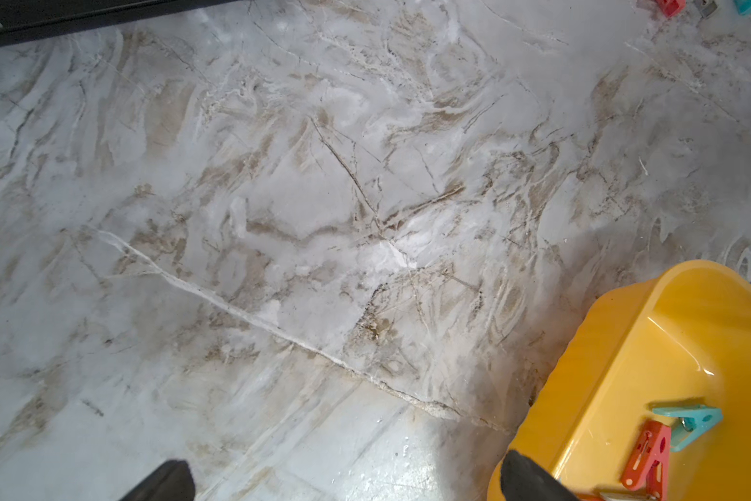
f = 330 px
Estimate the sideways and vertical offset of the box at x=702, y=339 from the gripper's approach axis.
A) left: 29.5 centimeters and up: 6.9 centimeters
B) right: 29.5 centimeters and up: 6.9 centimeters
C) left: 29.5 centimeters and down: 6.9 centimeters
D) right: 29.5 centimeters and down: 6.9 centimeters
D
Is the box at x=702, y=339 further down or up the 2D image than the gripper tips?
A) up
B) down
A
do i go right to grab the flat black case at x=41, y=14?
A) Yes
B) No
B
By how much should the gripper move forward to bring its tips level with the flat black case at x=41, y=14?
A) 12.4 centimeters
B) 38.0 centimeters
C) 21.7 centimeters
C
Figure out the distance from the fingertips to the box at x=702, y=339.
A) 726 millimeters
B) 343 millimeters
B
